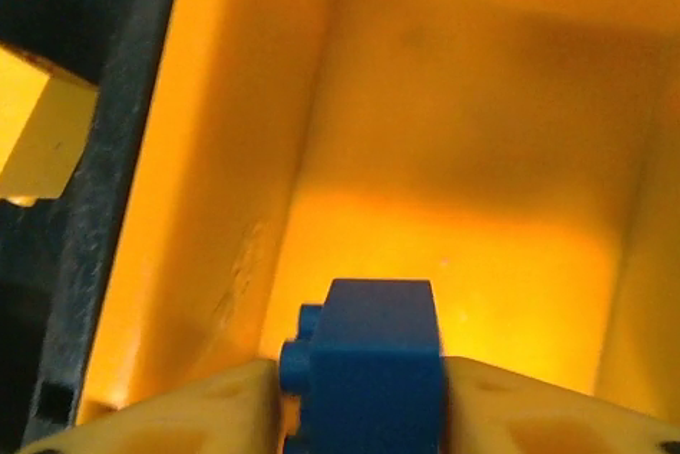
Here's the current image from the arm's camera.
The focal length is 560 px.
1. Where would you grab the open yellow-orange bin at pixel (x=491, y=128), its left or right side, to pull it in toward the middle of the image?
Left
2. After a pan to centre the open yellow-orange bin at pixel (x=491, y=128) that stops halfway, on which side of centre does the open yellow-orange bin at pixel (x=491, y=128) remain, left or right?
Right
